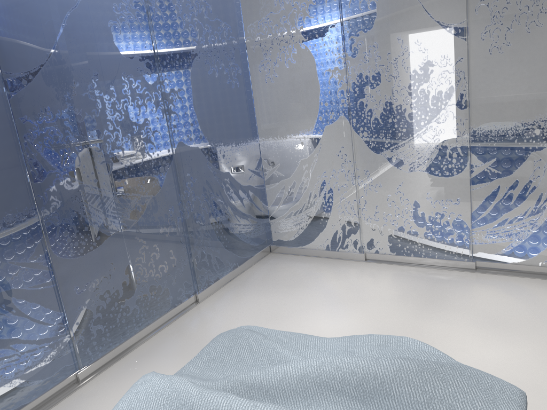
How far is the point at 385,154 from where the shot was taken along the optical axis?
143 inches

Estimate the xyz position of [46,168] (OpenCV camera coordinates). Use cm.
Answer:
(-122, -20, 254)

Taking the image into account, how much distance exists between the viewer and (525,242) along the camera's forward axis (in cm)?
332

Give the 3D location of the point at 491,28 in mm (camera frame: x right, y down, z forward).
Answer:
(1405, -1137, 3050)

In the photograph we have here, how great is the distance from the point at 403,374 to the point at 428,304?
1691 millimetres

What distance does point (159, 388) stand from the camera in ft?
5.43

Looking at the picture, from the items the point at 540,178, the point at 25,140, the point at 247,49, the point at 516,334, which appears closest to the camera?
the point at 25,140

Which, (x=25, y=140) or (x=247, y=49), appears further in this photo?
(x=247, y=49)

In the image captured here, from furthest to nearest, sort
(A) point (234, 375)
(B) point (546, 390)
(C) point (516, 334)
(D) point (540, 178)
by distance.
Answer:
(D) point (540, 178) > (C) point (516, 334) > (B) point (546, 390) > (A) point (234, 375)

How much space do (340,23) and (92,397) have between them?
296 cm

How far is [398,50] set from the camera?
3362 millimetres

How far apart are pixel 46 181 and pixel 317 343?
1664 mm

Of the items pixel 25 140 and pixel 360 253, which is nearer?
pixel 25 140

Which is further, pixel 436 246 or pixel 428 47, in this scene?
pixel 436 246

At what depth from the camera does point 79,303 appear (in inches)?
108

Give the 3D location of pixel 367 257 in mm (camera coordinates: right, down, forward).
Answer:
(784, 436, 3962)

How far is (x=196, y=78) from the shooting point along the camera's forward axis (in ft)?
11.5

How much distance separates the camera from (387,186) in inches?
145

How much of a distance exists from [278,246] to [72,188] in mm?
2123

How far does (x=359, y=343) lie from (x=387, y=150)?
2.03m

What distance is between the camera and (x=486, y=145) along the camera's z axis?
3.26 meters

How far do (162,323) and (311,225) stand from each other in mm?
1530

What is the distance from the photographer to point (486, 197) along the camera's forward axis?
3364 mm
